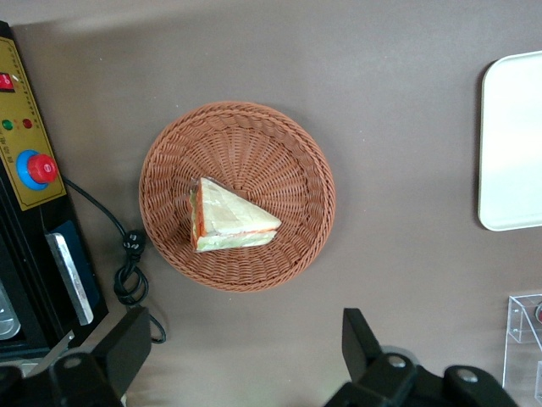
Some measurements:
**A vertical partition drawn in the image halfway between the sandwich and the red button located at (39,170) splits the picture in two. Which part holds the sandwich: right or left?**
right

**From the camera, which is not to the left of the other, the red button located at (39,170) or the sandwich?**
the sandwich

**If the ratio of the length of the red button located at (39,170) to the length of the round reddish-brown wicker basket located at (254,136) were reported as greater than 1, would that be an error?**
yes

